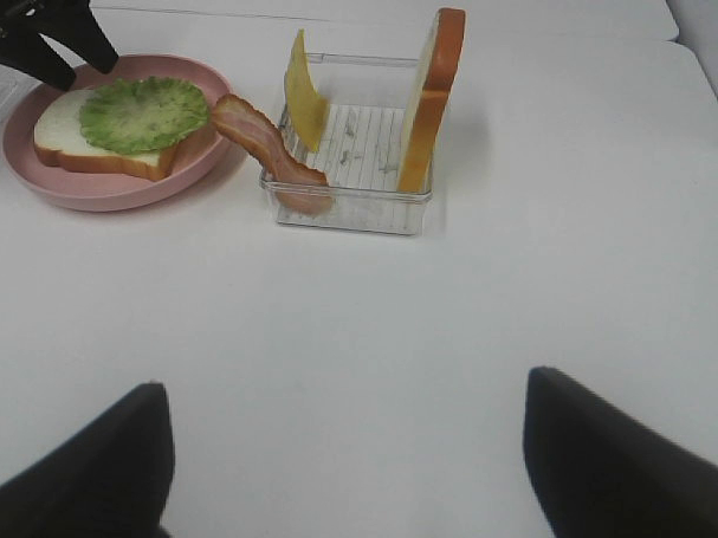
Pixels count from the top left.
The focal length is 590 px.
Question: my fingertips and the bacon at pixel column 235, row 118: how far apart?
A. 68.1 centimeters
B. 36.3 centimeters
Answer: B.

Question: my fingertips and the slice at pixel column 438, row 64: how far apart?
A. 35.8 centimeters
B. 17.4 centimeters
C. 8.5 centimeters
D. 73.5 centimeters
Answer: A.

